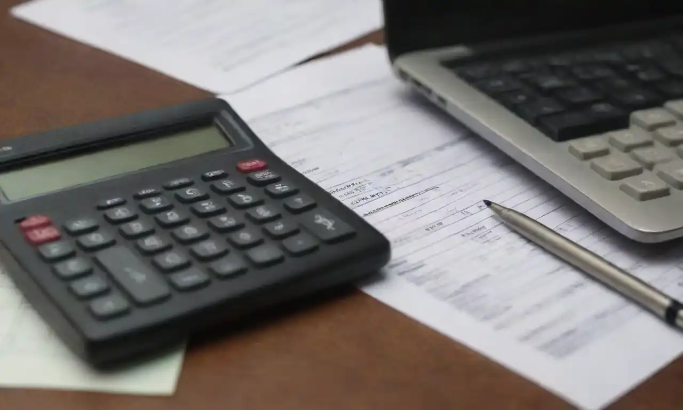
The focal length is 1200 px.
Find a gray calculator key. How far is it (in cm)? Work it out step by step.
Location: (133, 275)
Edges: (101, 251), (164, 298)
Apparent size = sqrt((164 - 101)^2 + (298 - 251)^2) = 79 px
Actual size ≈ 2.6 cm
Distance = focal length * actual size / apparent size = 1200 * 2.6 / 79 = 39.5 cm
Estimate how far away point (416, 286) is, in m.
0.432
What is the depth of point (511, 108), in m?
0.519
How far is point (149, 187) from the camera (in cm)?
44.9
